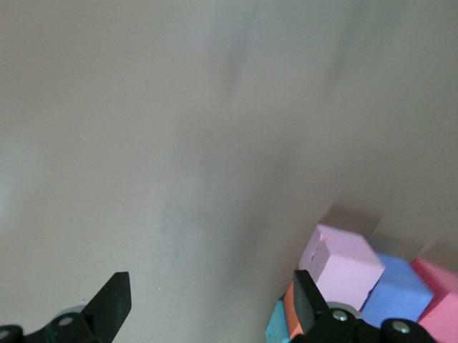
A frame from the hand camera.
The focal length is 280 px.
(1) Suppose you drive the end effector forward by 6 cm. Would you still come up short of the pink block at x=339, y=259?
Solution: Yes.
(2) Suppose you drive the end effector forward by 5 cm. Would you still come up short of the light blue block at x=399, y=296?
Solution: Yes.
(3) Sideways adjustment for the pink block at x=339, y=259, in centimeters?
Solution: 12.1 to the right
(4) How far is the light blue block at x=399, y=296 from the tool's pointing line, up or down, in the wrist camera image, in centimeters?
Solution: 8.6 down
(5) Would a move to the left bring the gripper in line with the light blue block at x=399, y=296?
Solution: No.
